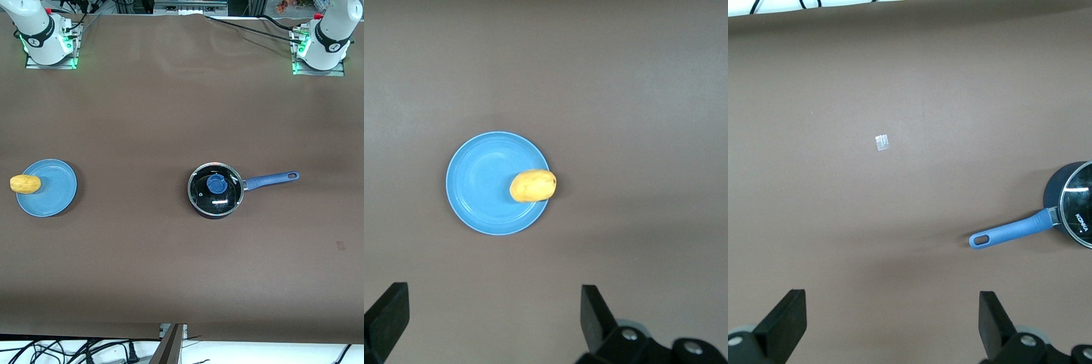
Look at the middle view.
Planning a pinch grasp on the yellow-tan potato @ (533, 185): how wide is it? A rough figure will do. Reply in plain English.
6 centimeters or so.
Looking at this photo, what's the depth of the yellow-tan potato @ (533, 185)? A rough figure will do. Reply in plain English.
It's 52 centimeters away.
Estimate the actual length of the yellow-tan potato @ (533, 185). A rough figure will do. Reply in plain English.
I'd put the yellow-tan potato @ (533, 185) at 8 centimeters.
